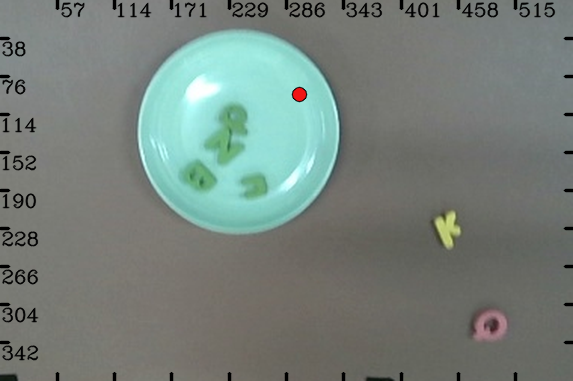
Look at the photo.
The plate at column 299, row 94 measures 20.1 cm across.
